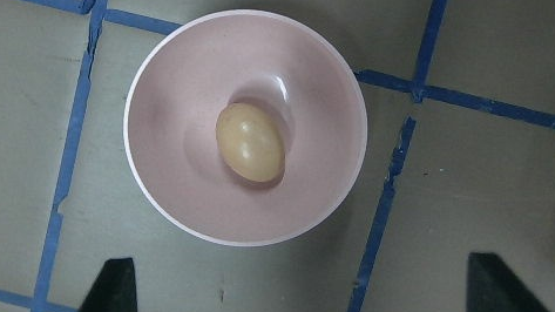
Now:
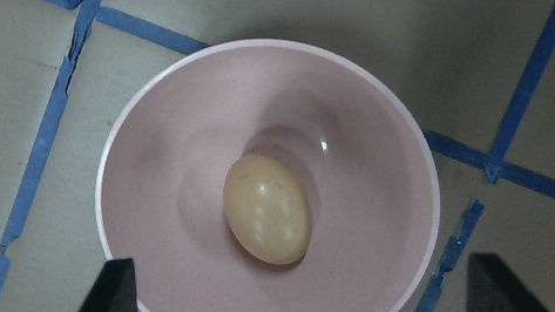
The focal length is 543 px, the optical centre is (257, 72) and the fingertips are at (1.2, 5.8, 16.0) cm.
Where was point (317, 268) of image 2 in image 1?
[288, 192]
